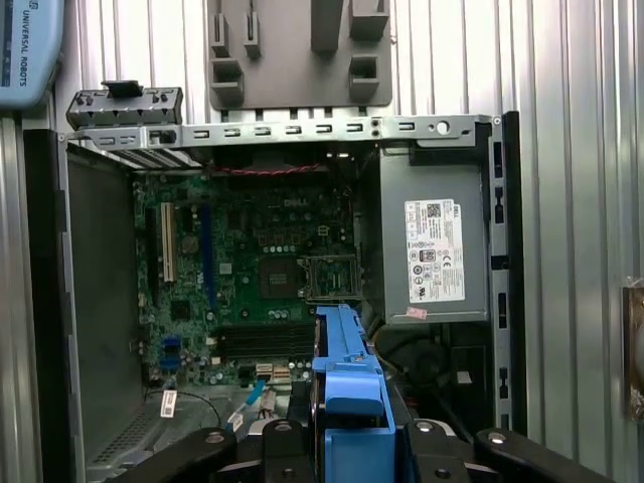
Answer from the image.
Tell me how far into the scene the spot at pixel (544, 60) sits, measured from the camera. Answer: 46.1 centimetres
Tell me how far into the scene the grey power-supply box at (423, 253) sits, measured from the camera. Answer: 30.3 centimetres
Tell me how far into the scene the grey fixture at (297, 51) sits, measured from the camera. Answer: 45.1 centimetres
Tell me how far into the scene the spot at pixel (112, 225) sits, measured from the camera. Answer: 39.3 centimetres
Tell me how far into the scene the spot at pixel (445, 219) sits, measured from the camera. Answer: 30.3 centimetres
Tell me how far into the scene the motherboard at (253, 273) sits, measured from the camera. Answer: 44.1 centimetres
